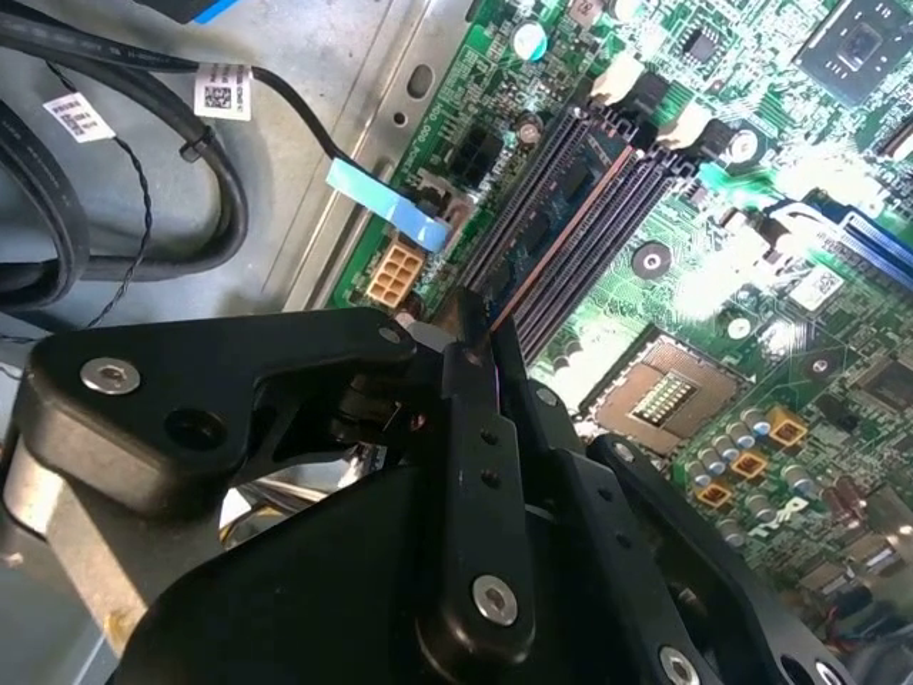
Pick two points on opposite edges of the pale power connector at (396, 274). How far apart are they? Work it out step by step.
Physical size ≈ 1.2 cm
Opposite edges: (377, 264), (413, 284)
Size in the image = √((413 − 377)² + (284 − 264)²) = 41 px
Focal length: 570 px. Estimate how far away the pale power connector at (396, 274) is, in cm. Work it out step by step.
Distance = focal length × physical size / size in the image = 570 × 1.2 / 41 = 16.7 cm
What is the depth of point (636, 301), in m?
0.18
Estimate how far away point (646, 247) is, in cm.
16.9
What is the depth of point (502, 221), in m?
0.16
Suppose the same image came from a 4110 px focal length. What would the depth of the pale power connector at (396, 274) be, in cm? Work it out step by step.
Distance = focal length × physical size / size in the image = 4110 × 1.2 / 41 = 120.3 cm
